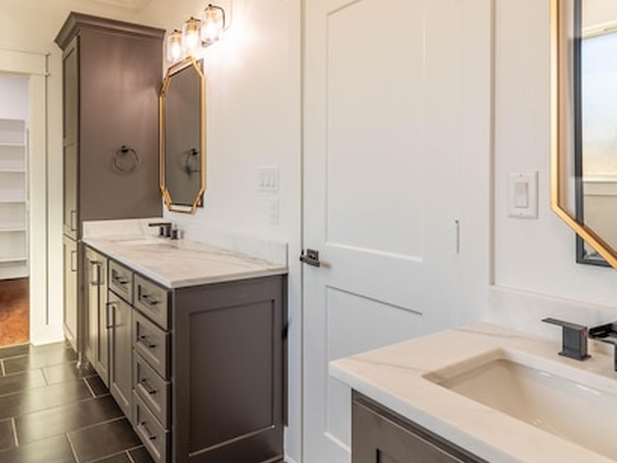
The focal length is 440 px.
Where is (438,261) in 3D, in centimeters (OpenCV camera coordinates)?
(40, 9, 145)

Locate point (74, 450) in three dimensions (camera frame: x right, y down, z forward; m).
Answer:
(-1.13, 1.05, 2.07)

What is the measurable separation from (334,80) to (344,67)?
7cm

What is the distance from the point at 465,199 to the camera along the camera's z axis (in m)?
1.36

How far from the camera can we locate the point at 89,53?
276cm

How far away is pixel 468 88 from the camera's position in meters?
1.31

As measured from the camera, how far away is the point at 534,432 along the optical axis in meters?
0.75

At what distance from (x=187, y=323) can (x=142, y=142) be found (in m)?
1.82

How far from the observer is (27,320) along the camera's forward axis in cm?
388

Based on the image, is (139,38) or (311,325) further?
(139,38)

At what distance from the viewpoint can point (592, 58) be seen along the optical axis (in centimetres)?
108

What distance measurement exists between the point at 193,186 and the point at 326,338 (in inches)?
55.6

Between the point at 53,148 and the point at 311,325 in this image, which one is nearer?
the point at 311,325

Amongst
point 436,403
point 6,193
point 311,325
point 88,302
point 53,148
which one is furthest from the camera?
point 6,193

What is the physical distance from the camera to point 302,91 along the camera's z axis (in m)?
1.89

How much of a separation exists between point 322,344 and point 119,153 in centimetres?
205

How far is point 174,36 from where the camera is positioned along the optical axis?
2.63 m

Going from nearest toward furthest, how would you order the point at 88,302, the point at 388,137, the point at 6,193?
the point at 388,137 < the point at 88,302 < the point at 6,193

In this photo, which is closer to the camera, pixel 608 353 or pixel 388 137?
pixel 608 353

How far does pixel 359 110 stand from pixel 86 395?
2324 mm

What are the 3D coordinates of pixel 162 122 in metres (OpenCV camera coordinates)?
(-1.09, -0.81, 3.08)

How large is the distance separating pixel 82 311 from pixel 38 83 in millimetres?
1860

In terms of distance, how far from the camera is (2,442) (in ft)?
6.81
